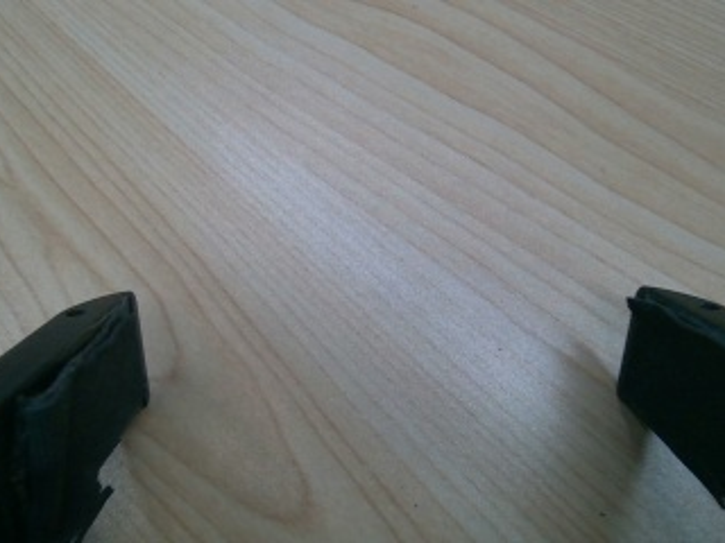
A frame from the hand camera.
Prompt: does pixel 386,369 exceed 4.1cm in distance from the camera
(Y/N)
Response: Y.

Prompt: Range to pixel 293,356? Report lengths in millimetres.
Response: 99mm.

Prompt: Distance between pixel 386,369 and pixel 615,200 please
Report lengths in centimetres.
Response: 6.9cm.

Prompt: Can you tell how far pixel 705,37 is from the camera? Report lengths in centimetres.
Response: 14.6cm.

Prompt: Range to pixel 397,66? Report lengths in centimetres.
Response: 13.7cm.

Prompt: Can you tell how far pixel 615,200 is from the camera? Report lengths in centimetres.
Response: 11.8cm.

